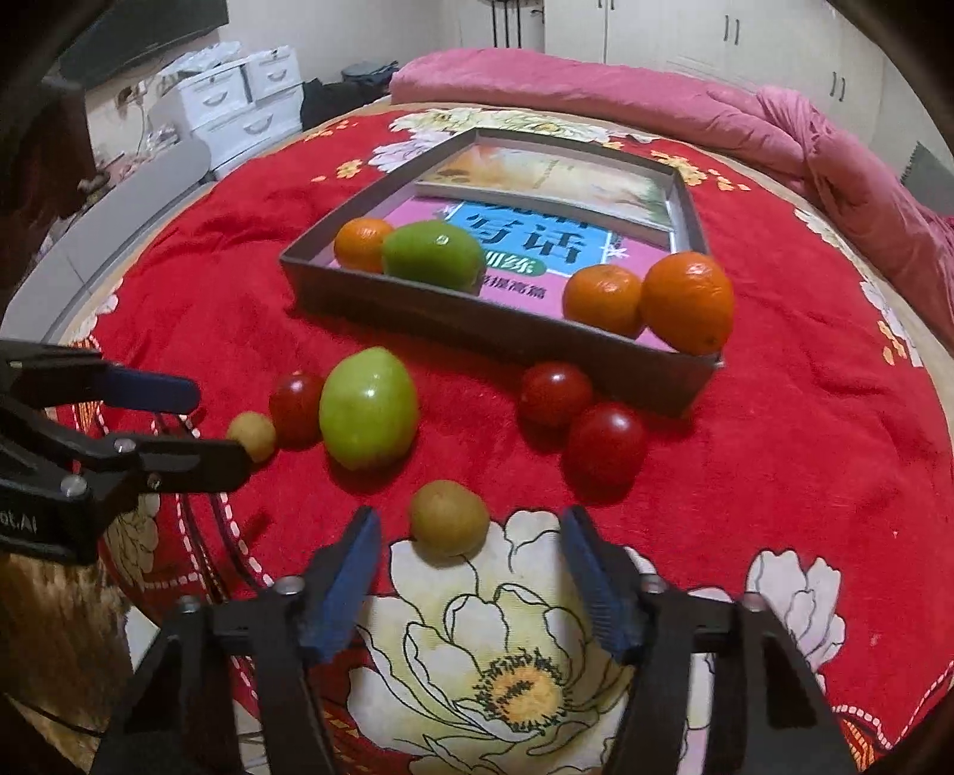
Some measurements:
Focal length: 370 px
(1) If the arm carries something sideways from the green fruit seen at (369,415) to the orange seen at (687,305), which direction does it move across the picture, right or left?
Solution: right
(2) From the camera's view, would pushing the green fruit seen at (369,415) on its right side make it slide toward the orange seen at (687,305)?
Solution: no
